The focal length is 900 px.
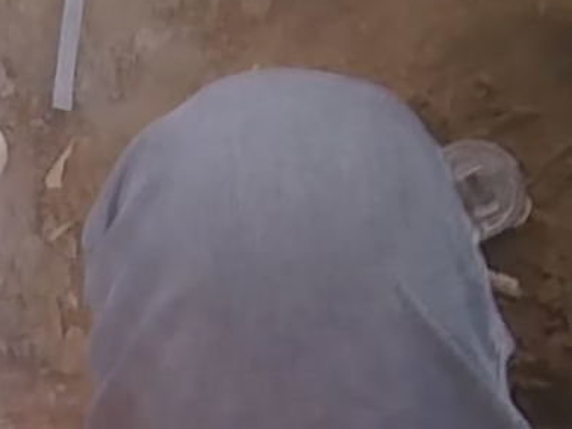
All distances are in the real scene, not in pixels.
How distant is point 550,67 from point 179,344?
1.437ft

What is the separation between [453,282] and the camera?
0.314 metres

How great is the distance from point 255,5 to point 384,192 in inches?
16.62

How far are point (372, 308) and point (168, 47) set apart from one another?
43.6 cm

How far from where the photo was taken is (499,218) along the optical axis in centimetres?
63.5

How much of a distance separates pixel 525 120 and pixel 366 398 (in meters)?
0.414

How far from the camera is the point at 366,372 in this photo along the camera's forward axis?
0.297m

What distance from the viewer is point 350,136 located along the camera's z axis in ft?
0.960

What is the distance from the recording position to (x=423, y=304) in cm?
30.1

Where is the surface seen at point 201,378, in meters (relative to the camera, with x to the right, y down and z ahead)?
(-0.028, 0.055, 0.299)

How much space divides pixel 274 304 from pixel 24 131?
44.8 centimetres

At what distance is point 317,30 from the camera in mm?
680

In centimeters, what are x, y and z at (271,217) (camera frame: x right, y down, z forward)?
(-0.5, 0.1, 28.5)

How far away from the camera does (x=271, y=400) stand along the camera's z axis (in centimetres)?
29.6

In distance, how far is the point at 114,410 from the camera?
0.330 meters

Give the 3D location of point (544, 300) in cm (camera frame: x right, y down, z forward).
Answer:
(17.5, 5.9, 65.9)

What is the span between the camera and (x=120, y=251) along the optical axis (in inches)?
12.75
